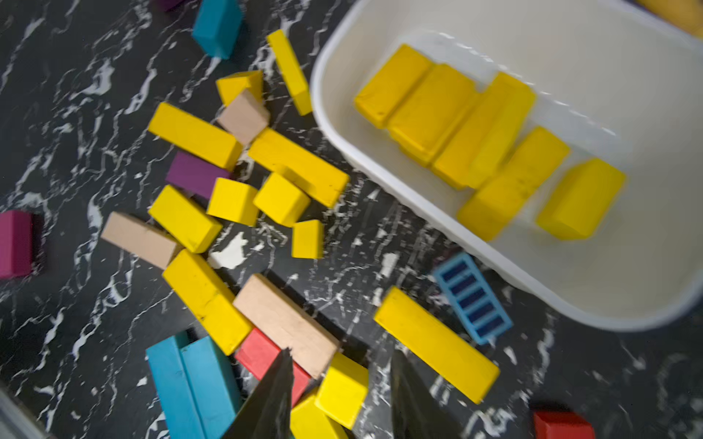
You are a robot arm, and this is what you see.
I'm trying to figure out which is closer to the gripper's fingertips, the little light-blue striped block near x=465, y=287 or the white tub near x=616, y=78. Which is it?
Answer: little light-blue striped block
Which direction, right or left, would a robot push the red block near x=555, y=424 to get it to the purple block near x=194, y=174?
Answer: left
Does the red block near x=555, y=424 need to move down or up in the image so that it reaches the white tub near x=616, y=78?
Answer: up
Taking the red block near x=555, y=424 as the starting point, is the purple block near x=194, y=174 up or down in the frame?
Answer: up
